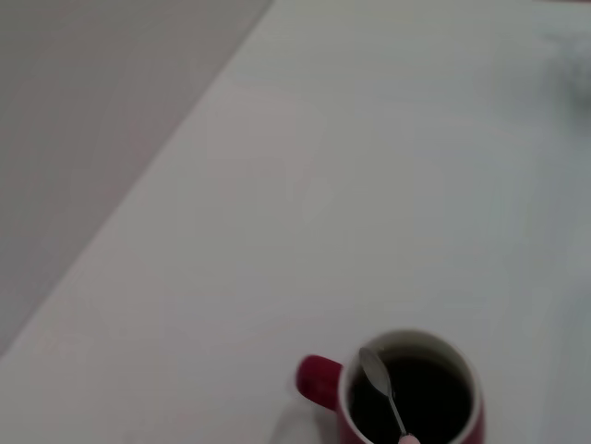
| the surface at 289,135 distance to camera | 608 mm |
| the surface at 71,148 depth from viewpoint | 501 mm |
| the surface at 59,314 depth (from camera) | 512 mm |
